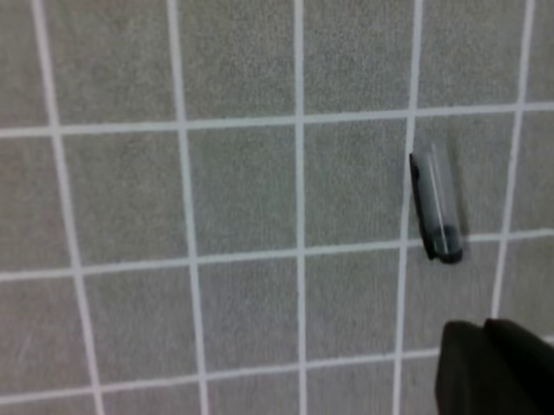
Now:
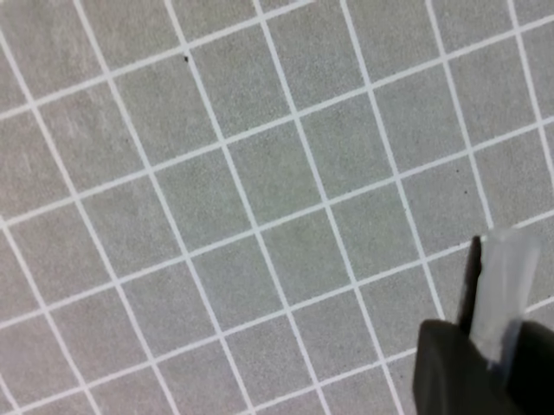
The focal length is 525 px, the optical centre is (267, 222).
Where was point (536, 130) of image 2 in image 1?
out of view
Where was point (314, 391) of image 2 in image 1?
[296, 371]
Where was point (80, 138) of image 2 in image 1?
out of view
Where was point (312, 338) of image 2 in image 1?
[320, 299]
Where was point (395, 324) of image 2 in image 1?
[431, 308]
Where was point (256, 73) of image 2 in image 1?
out of view
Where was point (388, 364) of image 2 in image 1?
[401, 357]
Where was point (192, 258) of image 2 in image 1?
[191, 132]
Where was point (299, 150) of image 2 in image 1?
[410, 15]
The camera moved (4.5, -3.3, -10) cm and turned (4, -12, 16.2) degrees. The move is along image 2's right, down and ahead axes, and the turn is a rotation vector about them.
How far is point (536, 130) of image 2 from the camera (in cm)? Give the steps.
In image 1: out of view, so can't triangulate
Estimated depth ≈ 26.2 cm
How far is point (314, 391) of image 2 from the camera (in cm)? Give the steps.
In image 1: (296, 371)
Lens distortion: small
Corrected for the turn = (296, 371) rotated by (-4, 12, -16.2) degrees = (459, 387)
Disparity in x = 459 − 314 = 145 px
Pixels from centre = 459 − 267 = 192 px
Depth = (focal length × move right − pixels from centre × move ahead) ÷ disparity = (525 × 4.5 − 192 × (-10)) ÷ 145 = (2362.5 − (-1920)) ÷ 145 = 4282.5 ÷ 145 = 29.5 cm
